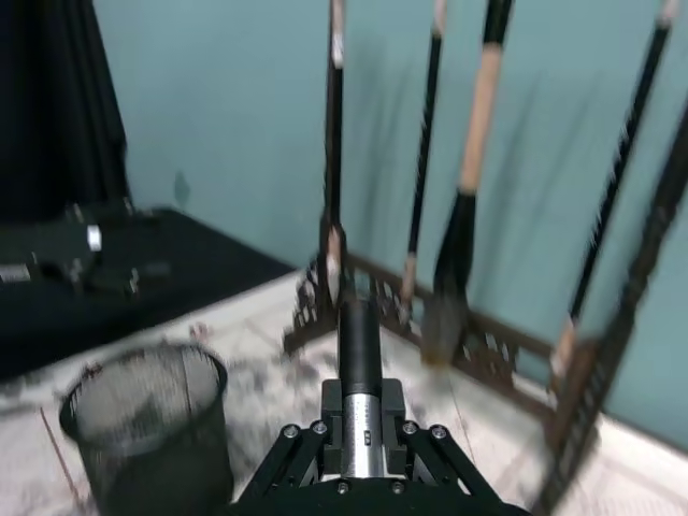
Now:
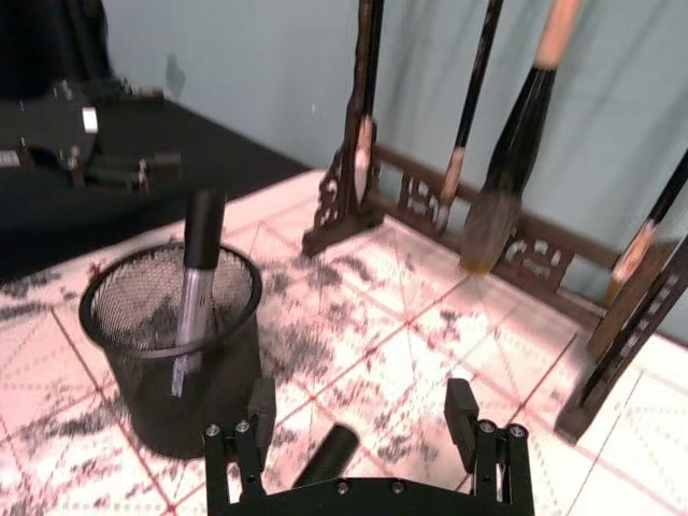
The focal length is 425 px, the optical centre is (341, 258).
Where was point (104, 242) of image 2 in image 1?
[98, 343]
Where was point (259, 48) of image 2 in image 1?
[252, 167]
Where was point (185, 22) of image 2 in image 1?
[190, 145]
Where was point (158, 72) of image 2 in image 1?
[167, 186]
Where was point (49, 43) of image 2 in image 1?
[73, 164]
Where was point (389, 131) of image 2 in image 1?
[366, 238]
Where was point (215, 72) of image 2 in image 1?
[214, 186]
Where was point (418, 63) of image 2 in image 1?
[385, 180]
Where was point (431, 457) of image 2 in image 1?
out of view
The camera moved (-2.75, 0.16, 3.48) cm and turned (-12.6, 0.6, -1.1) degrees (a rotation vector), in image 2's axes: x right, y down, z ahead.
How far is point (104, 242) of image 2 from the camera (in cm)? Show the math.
Same point in image 1: (98, 343)
Lens distortion: small
Without the rotation = (98, 343) rotated by (12.6, -0.6, 1.1) degrees = (96, 244)
Shift in x = 96 - 104 = -8 px, too small to triangulate
Depth ~ 39.9 cm
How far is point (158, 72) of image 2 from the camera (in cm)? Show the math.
Same point in image 1: (167, 186)
Lens distortion: small
Without the rotation = (167, 186) rotated by (12.6, -0.6, 1.1) degrees = (152, 80)
Shift in y = 80 - 72 = 8 px, too small to triangulate
Depth ~ 74.0 cm
